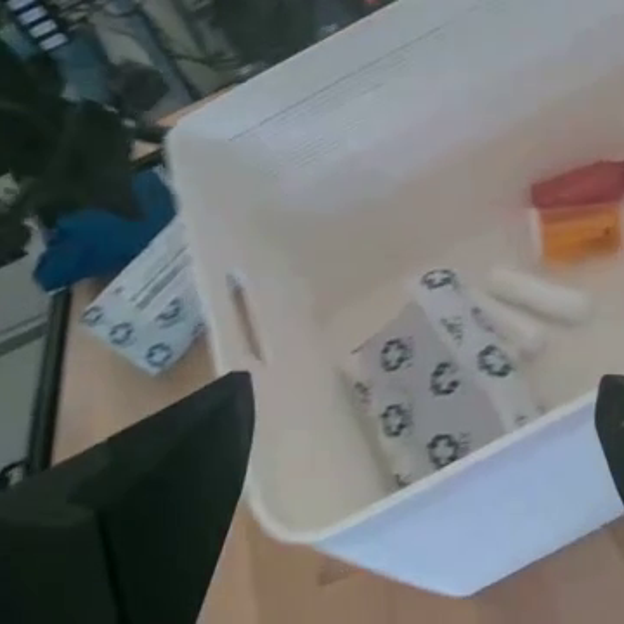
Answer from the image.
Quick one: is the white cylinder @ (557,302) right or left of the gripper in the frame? right
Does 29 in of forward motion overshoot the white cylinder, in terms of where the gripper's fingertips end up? yep
